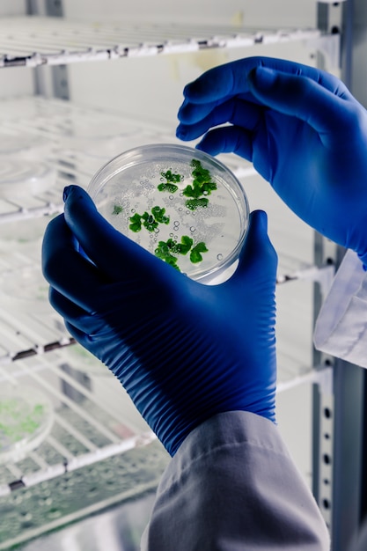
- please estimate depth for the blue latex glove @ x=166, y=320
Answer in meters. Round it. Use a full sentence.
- From where the picture was taken, the blue latex glove @ x=166, y=320 is about 0.54 meters away.
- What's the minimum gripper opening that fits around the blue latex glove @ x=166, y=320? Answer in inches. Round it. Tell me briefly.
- For the blue latex glove @ x=166, y=320, the width is 4 inches.
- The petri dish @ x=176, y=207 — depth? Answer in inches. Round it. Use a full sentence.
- The distance from the camera to the petri dish @ x=176, y=207 is 24 inches.
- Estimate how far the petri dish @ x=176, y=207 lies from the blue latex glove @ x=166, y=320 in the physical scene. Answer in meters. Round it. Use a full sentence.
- The petri dish @ x=176, y=207 lies at a distance from the blue latex glove @ x=166, y=320 of about 0.09 meters.
